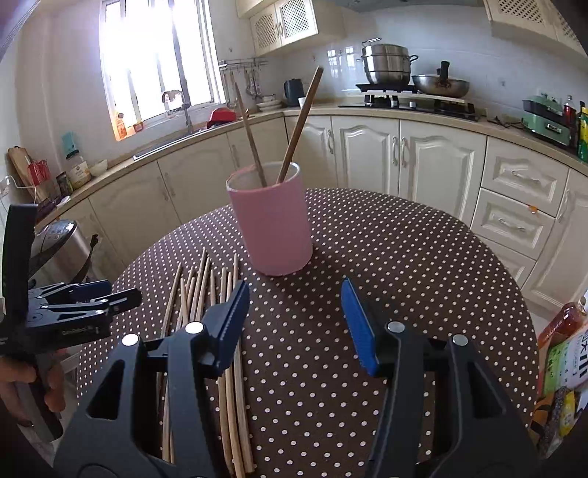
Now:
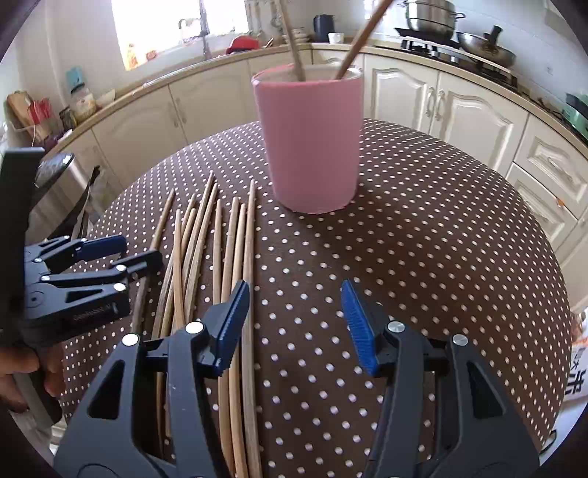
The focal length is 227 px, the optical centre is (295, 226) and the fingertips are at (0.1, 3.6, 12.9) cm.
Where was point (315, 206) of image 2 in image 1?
[281, 270]
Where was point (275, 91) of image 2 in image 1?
[242, 195]
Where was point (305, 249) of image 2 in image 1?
[275, 300]
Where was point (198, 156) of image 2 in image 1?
[192, 235]
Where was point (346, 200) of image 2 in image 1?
[304, 263]
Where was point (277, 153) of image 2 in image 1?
[247, 237]
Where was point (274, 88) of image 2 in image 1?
[241, 194]
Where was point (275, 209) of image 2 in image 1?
[253, 274]
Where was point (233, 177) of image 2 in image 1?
[221, 251]
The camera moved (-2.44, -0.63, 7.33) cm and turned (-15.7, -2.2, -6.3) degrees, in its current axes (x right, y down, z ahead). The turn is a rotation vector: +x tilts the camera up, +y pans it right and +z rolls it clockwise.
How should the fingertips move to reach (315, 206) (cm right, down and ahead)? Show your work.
Match in image 1: (281, 270)
Lens distortion: small
Without the rotation = (281, 270) rotated by (15.7, 2.2, 6.3) degrees = (289, 206)
Parallax in x = 289 - 315 = -26 px
Pixels from centre = 289 - 295 = -6 px
Depth = (focal length * move right - pixels from centre * move ahead) / parallax = (227 * (-2.44) - (-6) * 7.33) / (-26) = (-553.88 - (-43.98)) / (-26) = -509.9 / (-26) = 19.6 cm
Right of the camera = (x - centre x) * depth / focal length = (315 - 295) * 19.6 / 227 = 1.7 cm
Down from the camera = (y - centre y) * depth / focal length = (206 - 226) * 19.6 / 227 = -1.7 cm
Offset = (right, down, depth) - fingertips = (1.7, -1.7, 19.6) - (0.1, 3.6, 12.9) = (1.6, -5.3, 6.7) cm
Is that point where the fingertips would close? no
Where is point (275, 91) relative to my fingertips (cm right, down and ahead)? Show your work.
Match in image 1: (242, 195)
Lens distortion: too large to triangulate
Estimated depth: about 12.0 cm
Right of the camera: about -1.2 cm
Down from the camera: about -8.2 cm
Offset = (right, down, depth) - fingertips = (-1.2, -8.2, 12.0) - (0.1, 3.6, 12.9) = (-1.3, -11.8, -0.9) cm
Is that point where the fingertips would close? no
